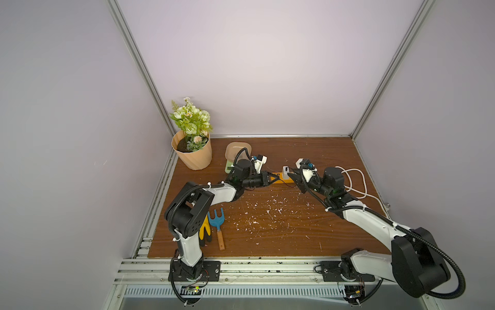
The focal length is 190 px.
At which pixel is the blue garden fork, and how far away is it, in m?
(216, 220), 0.870 m
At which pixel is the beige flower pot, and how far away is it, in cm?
(195, 150), 92.1 cm
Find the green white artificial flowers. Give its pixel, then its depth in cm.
(194, 123), 92.0 cm
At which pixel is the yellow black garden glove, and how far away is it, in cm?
(206, 226), 84.7 cm
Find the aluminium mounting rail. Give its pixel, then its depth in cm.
(285, 269), 76.3 cm
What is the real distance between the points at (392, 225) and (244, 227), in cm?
57.6
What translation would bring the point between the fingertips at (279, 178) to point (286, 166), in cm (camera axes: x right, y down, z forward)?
5.0, -4.9, 9.6
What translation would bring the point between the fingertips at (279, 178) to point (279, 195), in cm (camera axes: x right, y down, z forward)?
1.6, 10.0, 9.9
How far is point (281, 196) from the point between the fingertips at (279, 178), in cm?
14.6
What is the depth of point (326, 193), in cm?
69.2
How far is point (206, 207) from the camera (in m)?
0.512
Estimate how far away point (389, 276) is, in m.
0.498
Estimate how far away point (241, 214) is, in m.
0.907
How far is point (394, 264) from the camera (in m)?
0.443
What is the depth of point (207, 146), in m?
0.952
